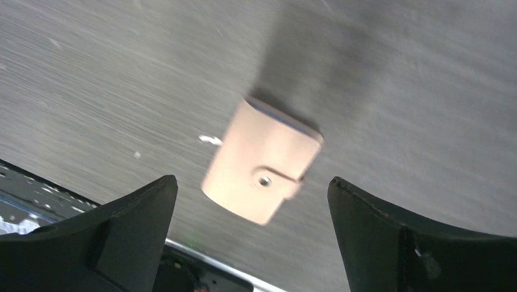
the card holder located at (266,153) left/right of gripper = right
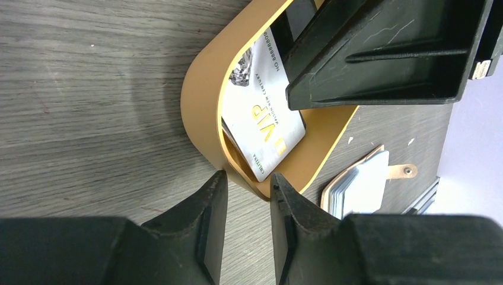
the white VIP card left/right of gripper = right
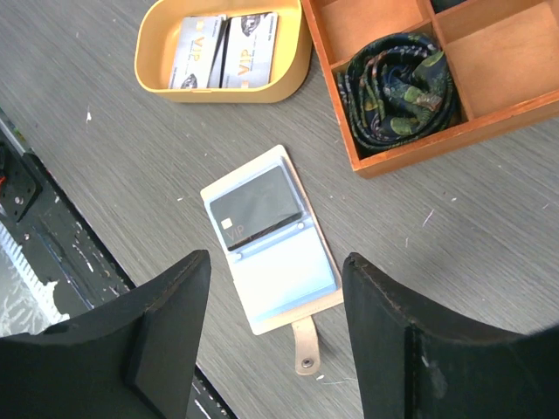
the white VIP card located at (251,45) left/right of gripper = left
